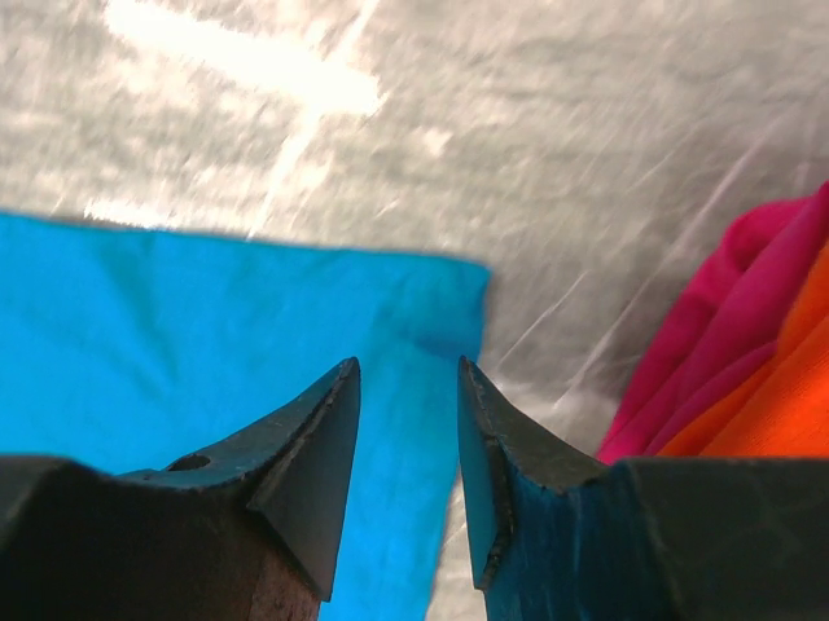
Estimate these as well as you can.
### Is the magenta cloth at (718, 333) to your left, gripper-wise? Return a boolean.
False

